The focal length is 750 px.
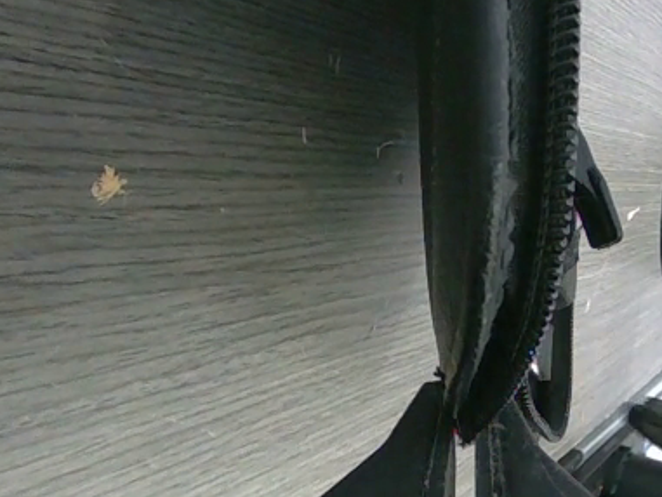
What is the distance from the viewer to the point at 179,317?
178 mm

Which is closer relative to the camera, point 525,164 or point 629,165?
point 525,164

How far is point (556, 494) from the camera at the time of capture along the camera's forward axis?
82mm

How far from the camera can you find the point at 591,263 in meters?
0.424

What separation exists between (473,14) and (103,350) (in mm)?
106

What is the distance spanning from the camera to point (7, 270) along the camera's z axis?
5.70 inches

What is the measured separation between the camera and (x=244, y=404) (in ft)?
0.654

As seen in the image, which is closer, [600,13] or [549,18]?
[549,18]

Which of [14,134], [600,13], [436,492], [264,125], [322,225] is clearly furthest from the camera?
[600,13]

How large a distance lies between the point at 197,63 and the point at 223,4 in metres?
0.015

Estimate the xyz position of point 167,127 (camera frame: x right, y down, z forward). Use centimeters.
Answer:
(-3.3, -2.5, 16.7)

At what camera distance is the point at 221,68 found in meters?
0.176

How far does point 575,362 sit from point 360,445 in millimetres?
230

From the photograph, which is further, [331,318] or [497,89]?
[331,318]

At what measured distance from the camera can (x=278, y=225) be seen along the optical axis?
0.199 metres

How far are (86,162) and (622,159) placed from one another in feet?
1.205

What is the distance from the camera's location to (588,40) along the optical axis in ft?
1.175

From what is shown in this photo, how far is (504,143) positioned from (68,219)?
0.092 m

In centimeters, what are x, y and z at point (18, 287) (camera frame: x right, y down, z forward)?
(-5.5, 0.7, 14.7)

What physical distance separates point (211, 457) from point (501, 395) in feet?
0.357

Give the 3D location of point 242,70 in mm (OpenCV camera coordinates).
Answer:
(-19, -40, 181)

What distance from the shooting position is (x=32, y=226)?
0.147m

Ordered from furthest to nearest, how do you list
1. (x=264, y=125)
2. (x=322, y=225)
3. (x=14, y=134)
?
1. (x=322, y=225)
2. (x=264, y=125)
3. (x=14, y=134)
